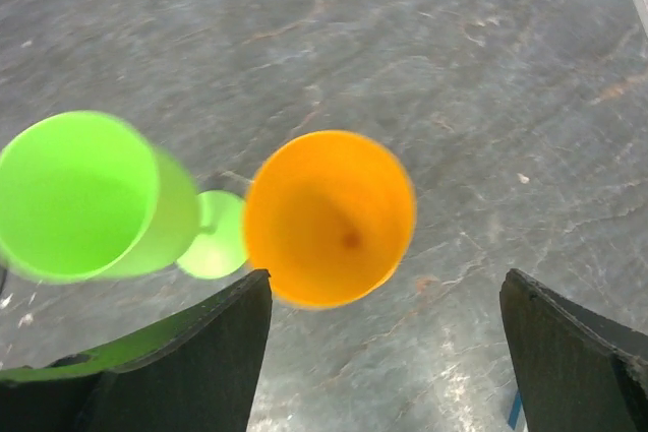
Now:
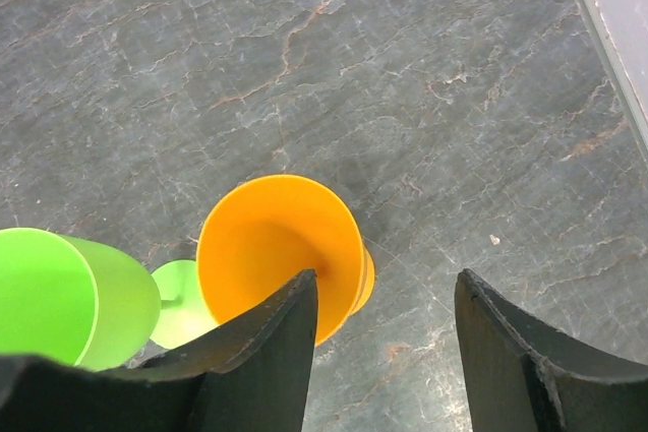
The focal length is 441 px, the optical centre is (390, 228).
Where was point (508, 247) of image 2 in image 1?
[536, 186]
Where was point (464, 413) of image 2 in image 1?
[494, 348]
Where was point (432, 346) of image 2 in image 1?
[461, 279]
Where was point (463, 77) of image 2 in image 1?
[495, 20]
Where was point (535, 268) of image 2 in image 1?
[563, 207]
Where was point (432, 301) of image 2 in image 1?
[461, 236]
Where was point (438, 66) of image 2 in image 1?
[471, 8]
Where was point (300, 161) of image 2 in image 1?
[333, 97]
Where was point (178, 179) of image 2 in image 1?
[211, 112]
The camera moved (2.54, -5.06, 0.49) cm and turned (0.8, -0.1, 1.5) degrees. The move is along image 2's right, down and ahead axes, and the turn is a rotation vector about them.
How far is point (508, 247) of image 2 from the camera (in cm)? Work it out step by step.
In image 1: (536, 186)
Lens distortion: small
Without the rotation = (536, 186) rotated by (-0.8, 0.1, -1.5) degrees = (536, 188)
Disparity in y = 188 - 247 = -59 px
Pixels from centre = 188 - 228 = -40 px
Depth = (focal length * move down - pixels from centre * move ahead) / disparity = (441 * (-5.06) - (-40) * 0.49) / (-59) = (-2231.46 - (-19.6)) / (-59) = -2211.86 / (-59) = 37.5 cm
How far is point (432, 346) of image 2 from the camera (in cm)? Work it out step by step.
In image 1: (461, 279)
Lens distortion: small
Without the rotation = (461, 279) rotated by (-0.8, 0.1, -1.5) degrees = (463, 283)
Disparity in y = 283 - 346 = -63 px
Pixels from centre = 283 - 228 = 55 px
Depth = (focal length * move down - pixels from centre * move ahead) / disparity = (441 * (-5.06) - 55 * 0.49) / (-63) = (-2231.46 - 26.95) / (-63) = -2258.41 / (-63) = 35.8 cm
